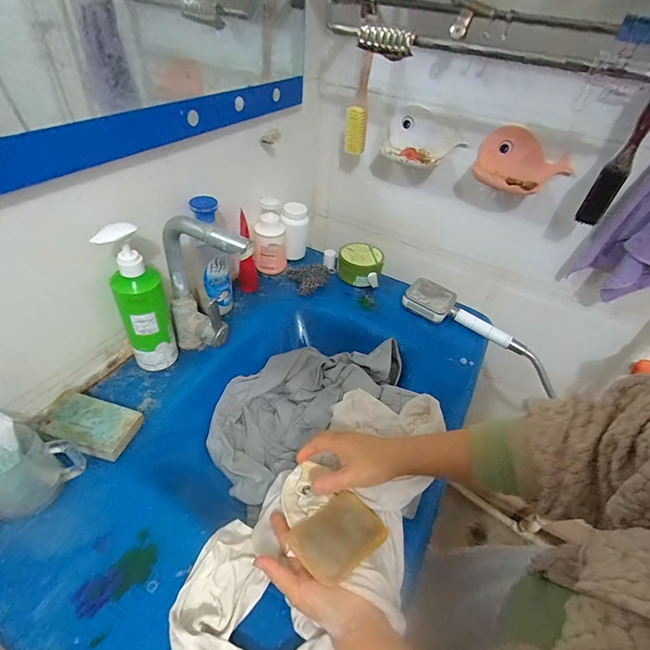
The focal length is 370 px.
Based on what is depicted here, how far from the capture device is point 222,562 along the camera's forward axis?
40.3cm

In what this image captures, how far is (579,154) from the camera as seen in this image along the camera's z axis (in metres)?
0.61

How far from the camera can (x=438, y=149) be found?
731 mm

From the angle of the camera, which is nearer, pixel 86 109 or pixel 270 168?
pixel 270 168

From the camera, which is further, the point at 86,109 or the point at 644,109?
the point at 86,109

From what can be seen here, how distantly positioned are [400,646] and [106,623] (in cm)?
29.0

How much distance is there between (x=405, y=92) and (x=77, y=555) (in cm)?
87.8

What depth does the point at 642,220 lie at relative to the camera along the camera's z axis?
60.1cm

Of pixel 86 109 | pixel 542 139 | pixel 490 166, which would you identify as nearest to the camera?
pixel 542 139

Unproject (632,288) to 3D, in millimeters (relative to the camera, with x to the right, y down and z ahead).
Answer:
(537, -63, 642)

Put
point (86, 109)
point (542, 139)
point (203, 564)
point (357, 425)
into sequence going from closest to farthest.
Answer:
1. point (203, 564)
2. point (357, 425)
3. point (542, 139)
4. point (86, 109)

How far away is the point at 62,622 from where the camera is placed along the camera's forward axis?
0.36 m

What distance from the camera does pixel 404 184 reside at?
2.629ft

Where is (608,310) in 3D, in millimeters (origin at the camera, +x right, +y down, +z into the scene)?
(564, -28, 730)

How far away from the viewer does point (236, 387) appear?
0.66 metres

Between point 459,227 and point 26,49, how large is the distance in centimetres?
121.1

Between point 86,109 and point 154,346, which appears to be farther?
point 86,109

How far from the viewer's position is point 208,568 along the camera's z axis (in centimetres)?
39.5

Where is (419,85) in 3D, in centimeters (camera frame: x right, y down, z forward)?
(17.5, -44.2, 67.7)

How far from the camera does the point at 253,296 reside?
2.458 ft

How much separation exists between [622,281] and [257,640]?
75.2 cm

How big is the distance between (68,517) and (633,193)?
36.71 inches

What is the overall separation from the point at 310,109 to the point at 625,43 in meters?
0.50
